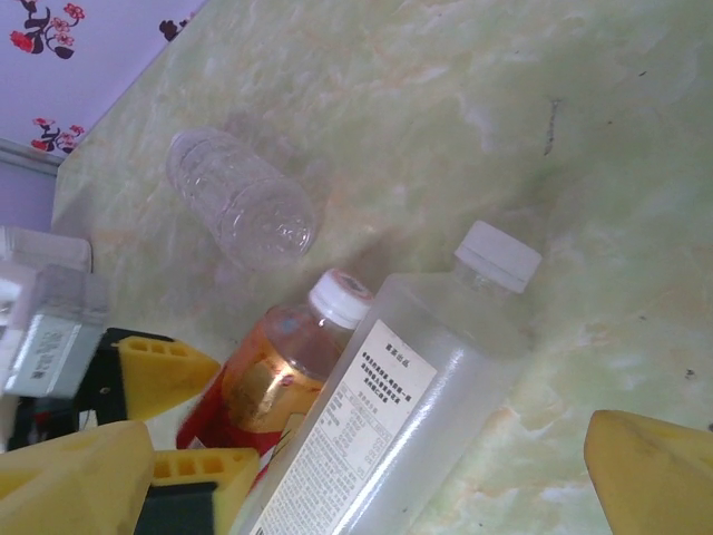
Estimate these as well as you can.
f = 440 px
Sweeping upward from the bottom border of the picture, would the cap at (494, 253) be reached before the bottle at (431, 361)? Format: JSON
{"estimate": "no"}
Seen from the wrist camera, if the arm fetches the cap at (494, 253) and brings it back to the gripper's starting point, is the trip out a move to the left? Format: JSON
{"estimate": "no"}
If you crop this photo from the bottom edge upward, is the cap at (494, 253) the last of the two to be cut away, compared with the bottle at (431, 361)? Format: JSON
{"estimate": "yes"}
